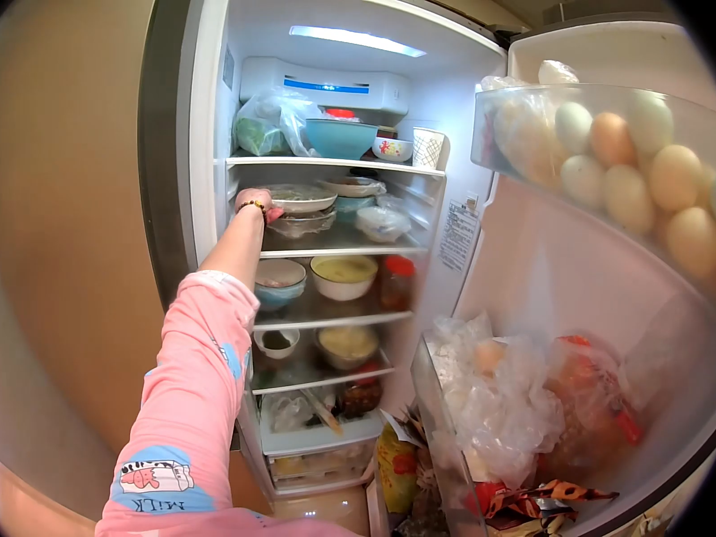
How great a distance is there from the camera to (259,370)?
3.228 ft

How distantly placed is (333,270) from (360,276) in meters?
0.076

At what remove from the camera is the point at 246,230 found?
0.363m

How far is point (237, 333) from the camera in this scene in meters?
0.278

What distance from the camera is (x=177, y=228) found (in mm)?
284

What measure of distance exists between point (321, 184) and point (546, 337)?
55.9 cm

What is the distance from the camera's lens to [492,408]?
26.5 cm

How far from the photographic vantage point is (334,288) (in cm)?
68.0

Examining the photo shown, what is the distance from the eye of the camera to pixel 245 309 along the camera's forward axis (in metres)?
0.300

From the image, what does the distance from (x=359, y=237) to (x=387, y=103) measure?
38.6cm

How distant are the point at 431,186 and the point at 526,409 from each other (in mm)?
496

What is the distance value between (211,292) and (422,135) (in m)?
0.488

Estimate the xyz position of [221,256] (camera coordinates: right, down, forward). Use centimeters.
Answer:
(-17.3, -1.6, 32.0)

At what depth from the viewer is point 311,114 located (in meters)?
0.525

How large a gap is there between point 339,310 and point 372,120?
666 mm

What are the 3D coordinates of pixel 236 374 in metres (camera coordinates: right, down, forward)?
(-0.126, 0.112, 0.256)

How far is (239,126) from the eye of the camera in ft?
1.481

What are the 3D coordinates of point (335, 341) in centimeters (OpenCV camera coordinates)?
(-7.5, 24.5, 90.0)
